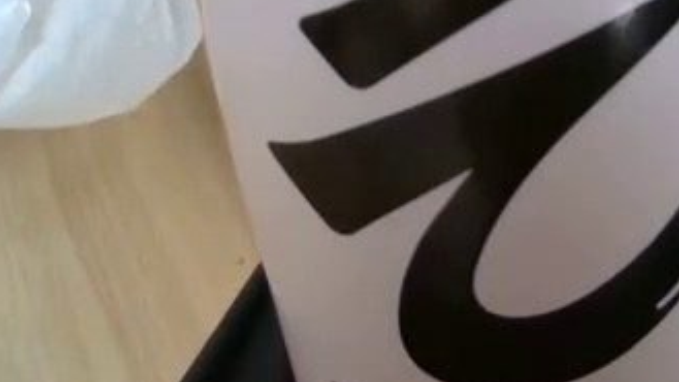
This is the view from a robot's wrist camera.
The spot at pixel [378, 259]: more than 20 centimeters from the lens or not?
nope
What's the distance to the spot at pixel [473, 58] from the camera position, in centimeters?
about 5.5 centimeters
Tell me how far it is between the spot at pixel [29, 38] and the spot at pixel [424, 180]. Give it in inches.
about 9.2 inches
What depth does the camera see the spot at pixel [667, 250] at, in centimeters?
about 6.0 centimeters
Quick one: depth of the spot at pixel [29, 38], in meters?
about 0.257 meters
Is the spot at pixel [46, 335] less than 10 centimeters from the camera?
nope
